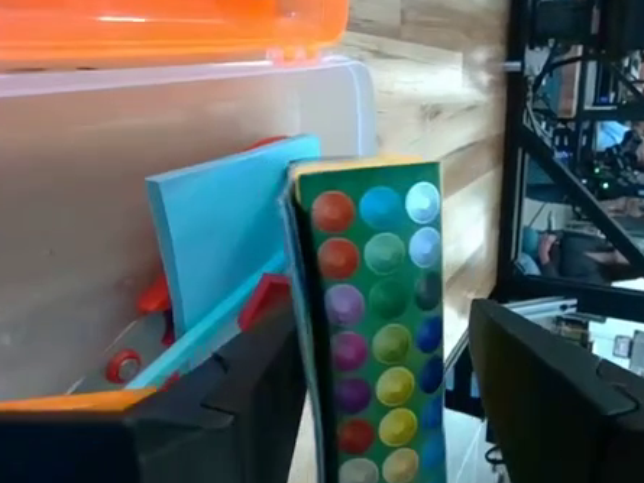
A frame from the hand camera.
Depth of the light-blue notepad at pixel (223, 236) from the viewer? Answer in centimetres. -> 16.1 centimetres
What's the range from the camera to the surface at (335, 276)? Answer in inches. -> 3.2 inches
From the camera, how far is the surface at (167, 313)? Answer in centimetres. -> 16.8 centimetres
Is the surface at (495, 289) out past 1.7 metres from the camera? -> no
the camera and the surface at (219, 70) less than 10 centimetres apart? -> no
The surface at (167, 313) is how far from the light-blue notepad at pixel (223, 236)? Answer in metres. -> 0.035 metres
